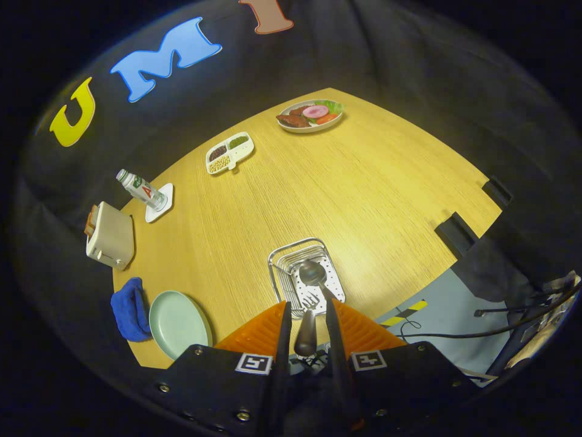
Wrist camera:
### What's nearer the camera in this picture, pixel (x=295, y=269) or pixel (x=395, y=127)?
Pixel (x=295, y=269) is closer to the camera.

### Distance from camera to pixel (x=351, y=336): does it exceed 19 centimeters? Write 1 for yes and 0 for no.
0

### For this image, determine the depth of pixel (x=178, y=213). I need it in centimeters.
It's roughly 51.0 centimeters from the lens.

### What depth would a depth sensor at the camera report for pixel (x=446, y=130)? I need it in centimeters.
Around 40.4 centimeters.

